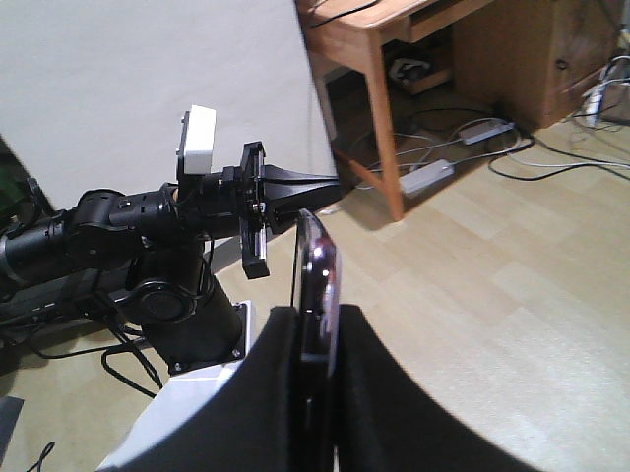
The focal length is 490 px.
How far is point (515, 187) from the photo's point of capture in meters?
1.749

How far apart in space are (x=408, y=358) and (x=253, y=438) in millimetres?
1353

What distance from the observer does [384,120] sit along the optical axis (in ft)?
4.895

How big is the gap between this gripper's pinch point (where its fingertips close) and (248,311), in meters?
0.525

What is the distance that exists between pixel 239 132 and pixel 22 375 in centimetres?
109.3

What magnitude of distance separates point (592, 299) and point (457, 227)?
0.463 meters

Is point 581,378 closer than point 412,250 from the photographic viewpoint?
Yes

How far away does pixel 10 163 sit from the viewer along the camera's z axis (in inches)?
55.38

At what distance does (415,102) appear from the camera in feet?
7.536

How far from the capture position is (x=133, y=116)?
1.374 metres

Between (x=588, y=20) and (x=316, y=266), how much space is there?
2.054 m

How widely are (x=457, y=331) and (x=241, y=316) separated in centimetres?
92.2

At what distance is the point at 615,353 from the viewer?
1224mm

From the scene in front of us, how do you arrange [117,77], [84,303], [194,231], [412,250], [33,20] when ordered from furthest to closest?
[412,250], [117,77], [33,20], [84,303], [194,231]

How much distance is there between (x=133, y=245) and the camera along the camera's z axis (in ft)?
1.400

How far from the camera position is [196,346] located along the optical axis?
1.712 feet

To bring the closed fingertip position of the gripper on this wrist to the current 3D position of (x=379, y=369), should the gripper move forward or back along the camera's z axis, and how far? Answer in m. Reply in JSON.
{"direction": "back", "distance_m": 0.034}

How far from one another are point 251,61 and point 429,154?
874 mm

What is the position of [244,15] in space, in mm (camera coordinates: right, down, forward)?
(-203, -586, 1392)

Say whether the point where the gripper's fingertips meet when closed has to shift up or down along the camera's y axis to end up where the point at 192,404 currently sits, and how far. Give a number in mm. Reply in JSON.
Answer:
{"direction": "down", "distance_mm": 173}

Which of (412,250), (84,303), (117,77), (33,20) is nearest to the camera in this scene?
(84,303)

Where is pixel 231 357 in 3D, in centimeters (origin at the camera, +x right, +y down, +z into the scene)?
(-9.8, 16.1, 57.2)

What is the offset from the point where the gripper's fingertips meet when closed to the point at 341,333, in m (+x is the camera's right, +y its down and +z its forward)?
(0.005, -0.007, -0.021)

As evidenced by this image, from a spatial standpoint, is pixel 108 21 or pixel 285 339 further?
pixel 108 21

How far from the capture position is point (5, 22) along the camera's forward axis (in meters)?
1.117

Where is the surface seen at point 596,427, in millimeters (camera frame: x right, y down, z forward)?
(633, 469, 1109)

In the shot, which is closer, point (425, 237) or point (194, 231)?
point (194, 231)
